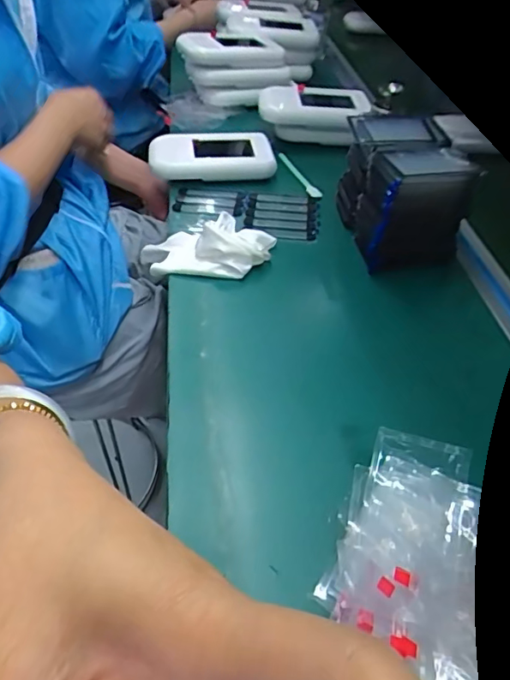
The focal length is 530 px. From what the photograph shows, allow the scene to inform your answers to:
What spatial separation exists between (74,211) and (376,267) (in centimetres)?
44.5

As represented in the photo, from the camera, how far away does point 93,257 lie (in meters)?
0.740

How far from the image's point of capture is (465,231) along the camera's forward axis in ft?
1.734

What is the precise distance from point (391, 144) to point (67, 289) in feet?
1.430

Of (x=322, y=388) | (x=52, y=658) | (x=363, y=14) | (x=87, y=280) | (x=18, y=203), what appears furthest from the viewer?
(x=363, y=14)

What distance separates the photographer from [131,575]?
113 millimetres

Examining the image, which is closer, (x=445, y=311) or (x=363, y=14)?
(x=445, y=311)

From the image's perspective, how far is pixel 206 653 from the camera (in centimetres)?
10.2

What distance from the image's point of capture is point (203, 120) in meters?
0.782

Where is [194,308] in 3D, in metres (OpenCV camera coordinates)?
(-0.056, -0.029, 0.487)

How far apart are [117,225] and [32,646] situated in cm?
77.7

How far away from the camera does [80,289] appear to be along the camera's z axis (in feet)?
2.313

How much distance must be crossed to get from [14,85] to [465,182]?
0.496m

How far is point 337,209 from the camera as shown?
0.614 meters

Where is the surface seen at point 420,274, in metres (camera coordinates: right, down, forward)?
(0.165, -0.065, 0.524)

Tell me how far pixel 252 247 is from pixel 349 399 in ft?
0.578

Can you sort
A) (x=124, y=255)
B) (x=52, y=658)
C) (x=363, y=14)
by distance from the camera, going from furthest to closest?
1. (x=363, y=14)
2. (x=124, y=255)
3. (x=52, y=658)

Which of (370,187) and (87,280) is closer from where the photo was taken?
(370,187)

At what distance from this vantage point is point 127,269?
78.4cm

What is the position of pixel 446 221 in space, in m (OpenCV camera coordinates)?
(0.186, -0.116, 0.511)

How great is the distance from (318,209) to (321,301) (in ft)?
0.476

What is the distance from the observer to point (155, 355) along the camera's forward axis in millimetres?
787

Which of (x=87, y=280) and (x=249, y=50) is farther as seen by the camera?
(x=249, y=50)
